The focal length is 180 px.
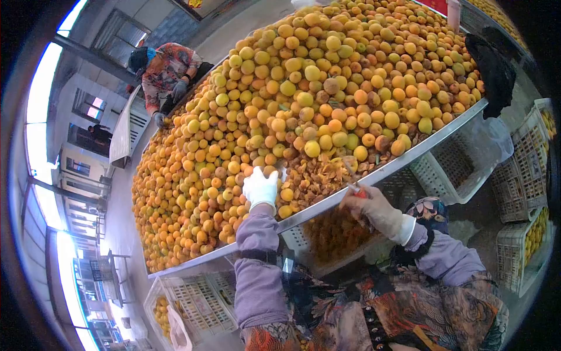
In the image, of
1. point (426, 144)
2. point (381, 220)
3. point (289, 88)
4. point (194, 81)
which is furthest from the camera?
point (194, 81)

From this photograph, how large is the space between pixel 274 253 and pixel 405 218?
0.880 feet

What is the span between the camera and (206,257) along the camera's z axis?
0.537 meters

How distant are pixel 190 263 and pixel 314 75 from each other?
772 millimetres

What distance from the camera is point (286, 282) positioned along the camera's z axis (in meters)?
0.352

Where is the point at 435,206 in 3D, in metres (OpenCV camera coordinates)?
(0.323, 0.059, 0.292)

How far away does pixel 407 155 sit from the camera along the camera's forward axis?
0.357 metres

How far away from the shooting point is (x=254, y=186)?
0.448 metres

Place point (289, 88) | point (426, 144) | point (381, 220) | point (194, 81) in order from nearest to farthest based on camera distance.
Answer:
point (381, 220)
point (426, 144)
point (289, 88)
point (194, 81)

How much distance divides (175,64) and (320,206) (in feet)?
4.360

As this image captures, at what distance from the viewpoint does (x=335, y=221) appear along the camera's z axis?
673mm

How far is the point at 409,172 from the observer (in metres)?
0.723

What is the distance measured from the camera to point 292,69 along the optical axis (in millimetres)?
441

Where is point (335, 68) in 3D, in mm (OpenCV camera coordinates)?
(135, -317, 429)

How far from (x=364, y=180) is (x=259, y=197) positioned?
0.834 feet

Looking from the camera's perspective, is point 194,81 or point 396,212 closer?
point 396,212

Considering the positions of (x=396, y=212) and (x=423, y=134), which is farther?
(x=423, y=134)

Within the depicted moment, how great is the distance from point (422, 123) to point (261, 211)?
45.0cm

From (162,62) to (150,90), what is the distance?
0.736 ft

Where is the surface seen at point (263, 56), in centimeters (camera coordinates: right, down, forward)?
(-7.6, -37.0, 44.4)

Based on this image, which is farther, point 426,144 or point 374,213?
point 426,144

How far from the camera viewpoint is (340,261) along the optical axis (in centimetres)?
56.9

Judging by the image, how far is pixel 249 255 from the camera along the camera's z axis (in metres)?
0.341
